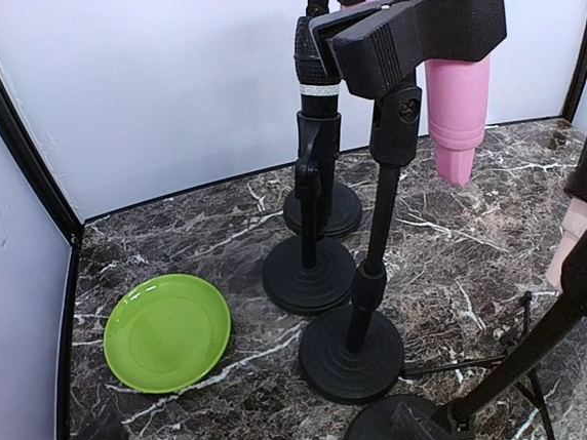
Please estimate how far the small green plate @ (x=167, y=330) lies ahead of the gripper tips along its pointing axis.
About 0.250 m.
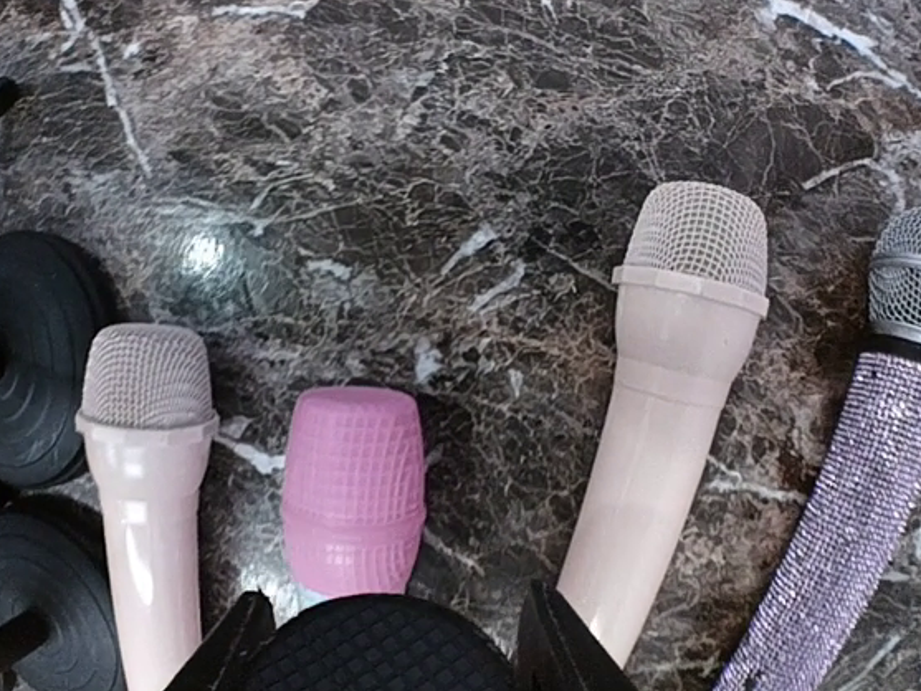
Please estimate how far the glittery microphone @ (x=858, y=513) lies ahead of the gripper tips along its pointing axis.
About 0.037 m.
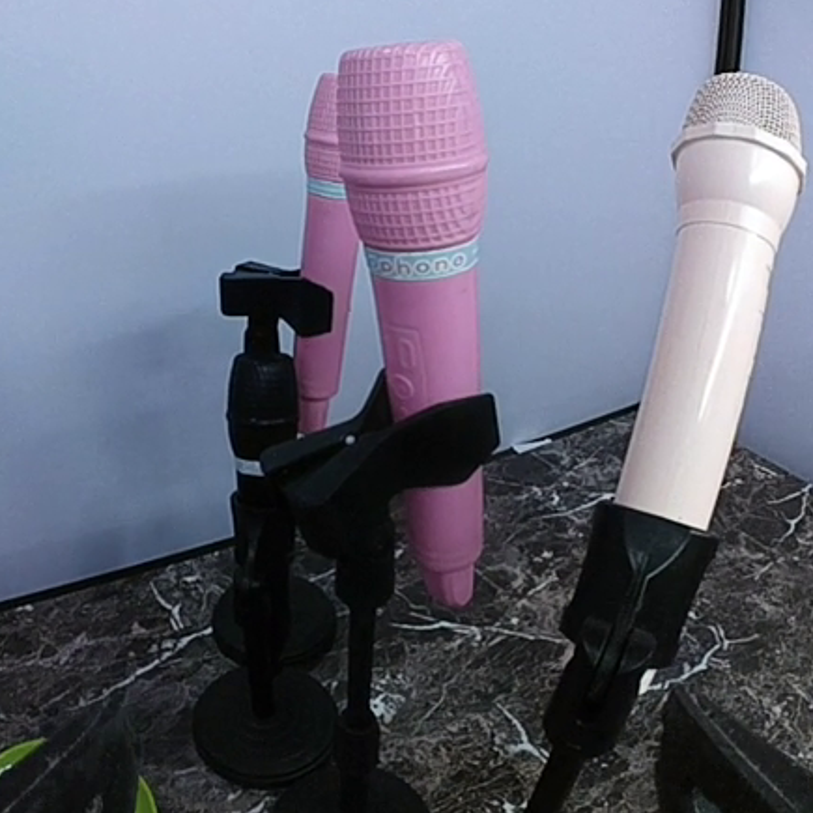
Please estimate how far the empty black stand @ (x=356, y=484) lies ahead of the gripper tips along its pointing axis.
About 0.116 m.
